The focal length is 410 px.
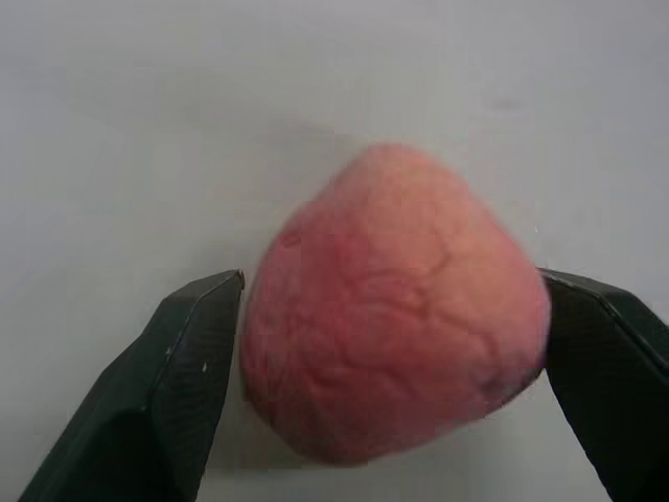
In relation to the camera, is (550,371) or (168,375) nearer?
(168,375)

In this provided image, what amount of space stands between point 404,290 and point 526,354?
0.95 inches

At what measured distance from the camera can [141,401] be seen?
0.056 metres

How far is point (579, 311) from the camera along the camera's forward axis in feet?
0.250

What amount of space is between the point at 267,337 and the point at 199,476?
25 mm

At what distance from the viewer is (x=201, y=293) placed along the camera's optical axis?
0.246 feet

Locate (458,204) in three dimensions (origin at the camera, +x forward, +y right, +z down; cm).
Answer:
(7.4, 2.2, -0.9)

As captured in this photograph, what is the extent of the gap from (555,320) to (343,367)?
48 mm

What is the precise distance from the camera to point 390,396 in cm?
6.0

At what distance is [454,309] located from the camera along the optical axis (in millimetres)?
60

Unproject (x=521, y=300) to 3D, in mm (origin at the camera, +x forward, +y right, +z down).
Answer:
(67, 31, 8)

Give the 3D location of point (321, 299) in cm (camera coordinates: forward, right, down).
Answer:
(6.6, -0.2, 0.8)

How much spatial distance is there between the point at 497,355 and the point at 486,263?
14mm

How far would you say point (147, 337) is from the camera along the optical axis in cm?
6.5

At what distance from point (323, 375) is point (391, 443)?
0.016 m

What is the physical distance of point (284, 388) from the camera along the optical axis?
0.226 ft

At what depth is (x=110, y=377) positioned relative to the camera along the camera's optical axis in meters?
0.060

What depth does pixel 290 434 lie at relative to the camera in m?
0.073
